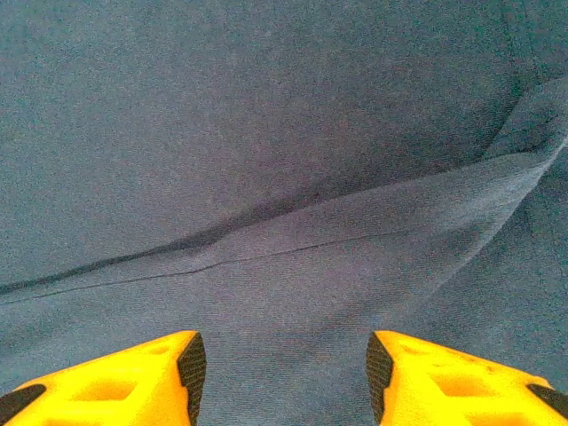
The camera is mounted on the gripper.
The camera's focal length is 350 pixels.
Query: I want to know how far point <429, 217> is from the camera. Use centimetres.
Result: around 13.5 centimetres
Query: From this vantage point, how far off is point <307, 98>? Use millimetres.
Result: around 150 millimetres
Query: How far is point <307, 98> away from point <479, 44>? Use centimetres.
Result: around 6.9 centimetres
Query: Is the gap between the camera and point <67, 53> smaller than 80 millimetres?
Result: nope
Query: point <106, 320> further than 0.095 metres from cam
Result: yep
